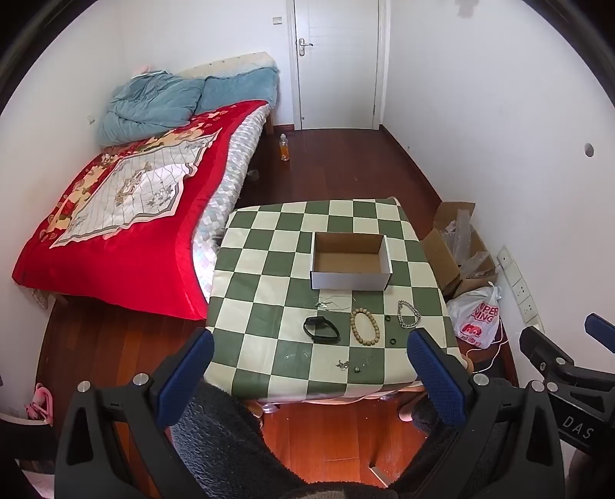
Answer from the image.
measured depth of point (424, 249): 1026 mm
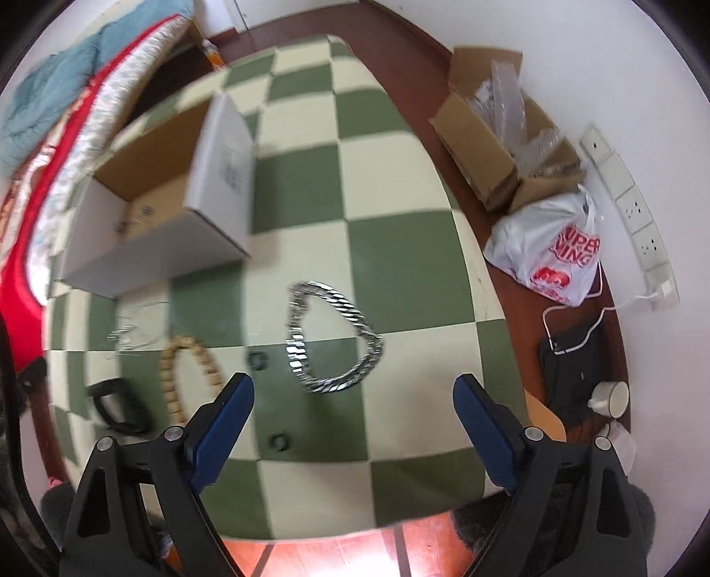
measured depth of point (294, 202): 185 mm
